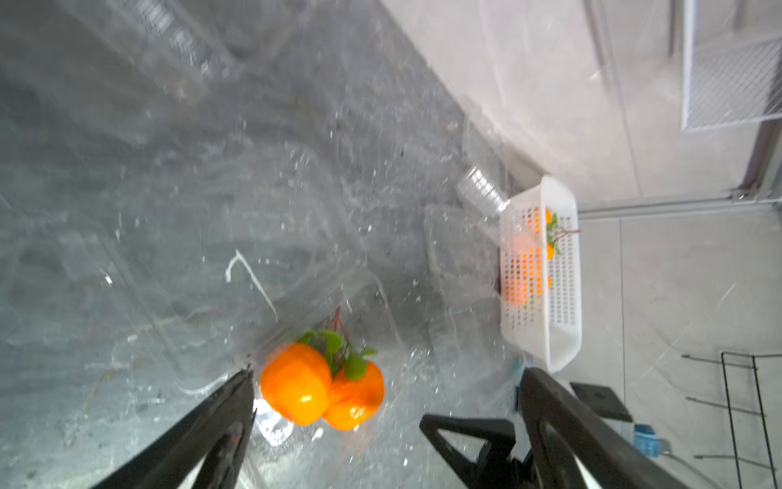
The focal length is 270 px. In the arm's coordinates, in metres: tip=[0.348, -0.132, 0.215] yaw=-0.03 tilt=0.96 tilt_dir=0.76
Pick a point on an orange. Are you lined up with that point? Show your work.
Orange: at (294, 381)
Going straight down, the gripper lands at: (226, 325)
Offset right in the image ≈ 0.030 m
Offset up in the image ≈ -0.034 m
Image right, in the arm's axes = (cos(yaw), sin(yaw)) = (cos(-0.03), sin(-0.03)) = (1.000, -0.030)
Image up, in the arm's axes = (-sin(yaw), cos(yaw)) = (0.030, 1.000)
Move = offset right * image right + offset up * image up = 0.030 * (1.000, -0.030) + (-0.034) * (0.030, 1.000) = (0.029, -0.035) m
Target = tip + move = (0.348, -0.132) + (0.029, -0.035) = (0.377, -0.167) m
Length of the move = sqrt(0.029^2 + (-0.035)^2) = 0.045 m
Lined up (within 0.02 m)? 0.045 >= 0.02, so no
